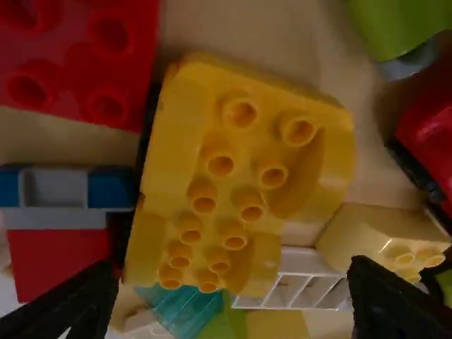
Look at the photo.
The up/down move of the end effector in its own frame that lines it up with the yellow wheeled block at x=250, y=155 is 4.2 centimeters up.
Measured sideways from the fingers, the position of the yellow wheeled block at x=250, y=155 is 0.5 centimeters to the right.
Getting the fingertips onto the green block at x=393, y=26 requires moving 3.9 centimeters to the right, 7.5 centimeters up and 0.5 centimeters forward.
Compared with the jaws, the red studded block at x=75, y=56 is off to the left.
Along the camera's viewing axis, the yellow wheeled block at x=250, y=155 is 8.0 centimeters out.
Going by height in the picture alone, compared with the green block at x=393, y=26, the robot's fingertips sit lower.
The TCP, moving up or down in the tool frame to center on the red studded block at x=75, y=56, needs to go 6.9 centimeters up.
